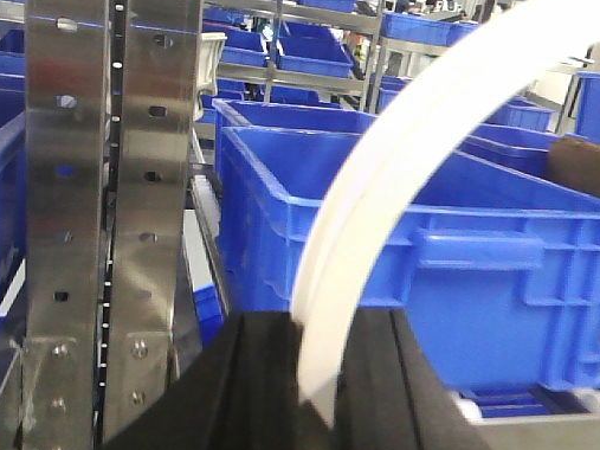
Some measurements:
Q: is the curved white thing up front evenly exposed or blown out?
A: mostly blown out
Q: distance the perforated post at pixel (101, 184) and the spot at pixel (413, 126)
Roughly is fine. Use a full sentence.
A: Taking depth into account, the perforated post at pixel (101, 184) and the spot at pixel (413, 126) are 35 cm apart.
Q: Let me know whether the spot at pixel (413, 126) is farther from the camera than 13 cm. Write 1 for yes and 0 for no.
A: 0
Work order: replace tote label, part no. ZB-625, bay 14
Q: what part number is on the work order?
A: The part number is ZB-625.
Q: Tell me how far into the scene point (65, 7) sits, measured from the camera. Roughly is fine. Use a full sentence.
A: In camera coordinates, point (65, 7) has a depth of 36 cm.
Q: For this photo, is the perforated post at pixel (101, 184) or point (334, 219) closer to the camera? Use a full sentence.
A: Measured from the camera, the closer of the perforated post at pixel (101, 184) and point (334, 219) is point (334, 219).
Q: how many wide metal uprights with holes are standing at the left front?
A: two
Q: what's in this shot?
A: A curved white strip or tube at a black gripper in front of blue plastic bins, with metal uprights on the left and racks of more blue bins behind.
